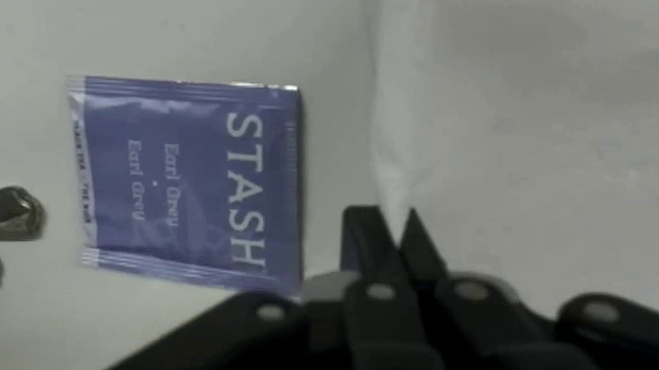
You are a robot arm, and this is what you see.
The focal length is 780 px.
Looking at this photo, what's the depth of the purple tea packet at (191, 182) (inches)? Tell me briefly. Answer: Close to 9.5 inches.
how far pixel (208, 167) from the purple tea packet at (191, 182)
Use inches. Tell me briefly. Answer: Approximately 0.3 inches.
Estimate depth: pixel (292, 245). Use inches. Tell me briefly. Answer: Around 9.4 inches.
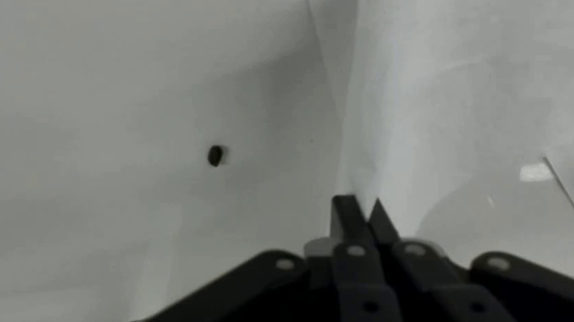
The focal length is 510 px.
Looking at this photo, what's the depth of pixel (266, 143) (inches)? Tell me briefly. Answer: Close to 9.2 inches.
how far pixel (266, 143) from pixel (419, 256)
Use inches. Tell me briefly. Answer: Approximately 4.7 inches.
Estimate depth: pixel (356, 9). Use inches. Tell me briefly. Answer: Around 7.8 inches.
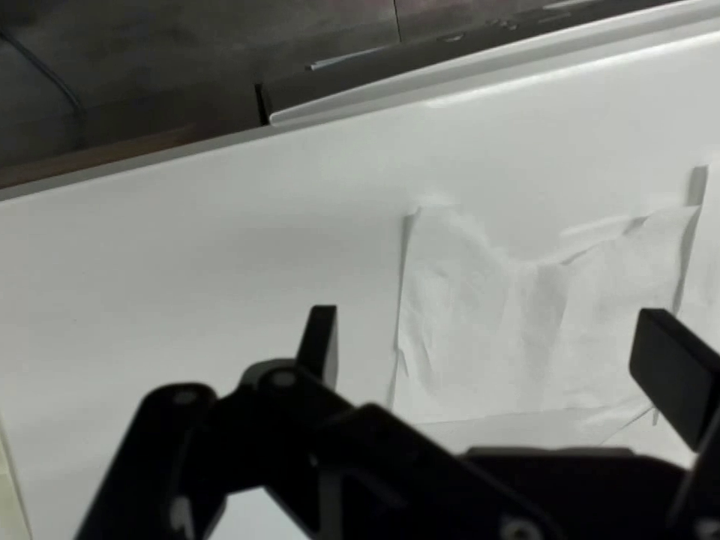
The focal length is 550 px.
Looking at this photo, what's the depth of pixel (598, 156) (inches)? Tell me briefly. Answer: Close to 15.0 inches.
how far pixel (635, 46) from pixel (578, 306)
Use inches. Tell me briefly. Answer: Approximately 7.3 inches.
Estimate depth: pixel (635, 46). Use inches. Tell me briefly. Answer: Around 14.2 inches.
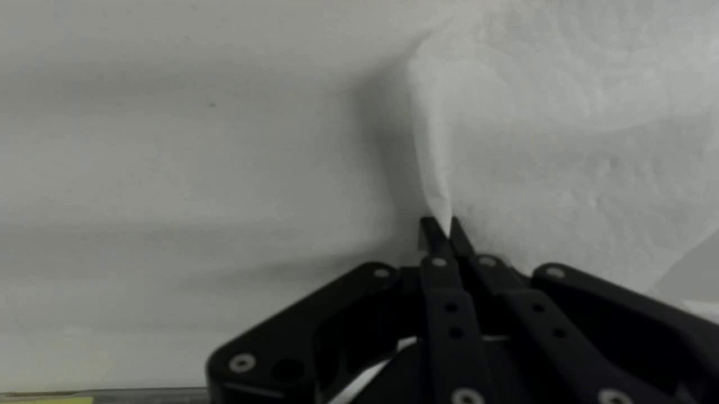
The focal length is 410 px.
Looking at this photo, what's the depth of pixel (247, 301) (inches)? Tell me briefly. Answer: Close to 7.4 inches.
how far pixel (247, 301) from pixel (22, 285)
Use inches. Tell me briefly. Answer: Approximately 3.8 inches.
Estimate depth: pixel (59, 174). Use inches. Tell me briefly. Answer: Around 6.1 inches.
